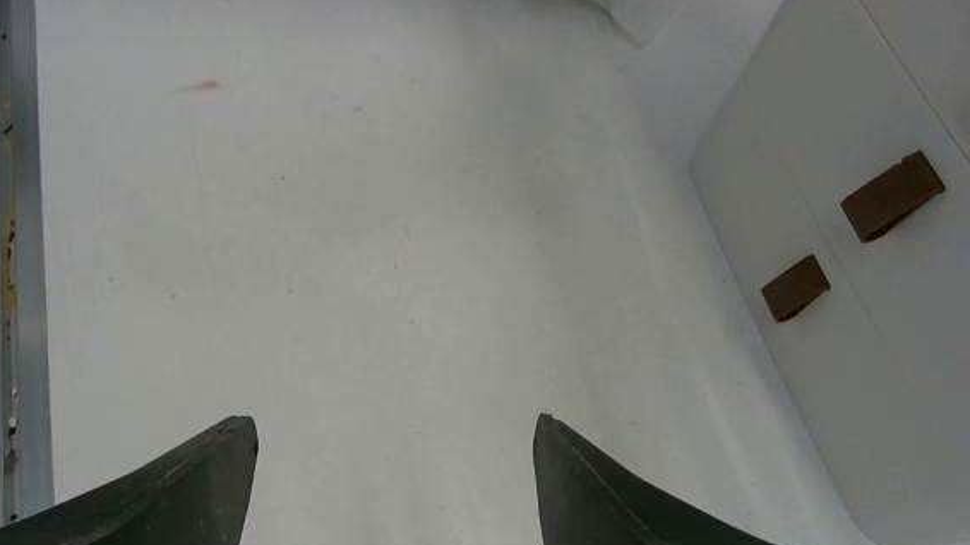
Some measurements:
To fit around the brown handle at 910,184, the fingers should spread 2.0 cm.
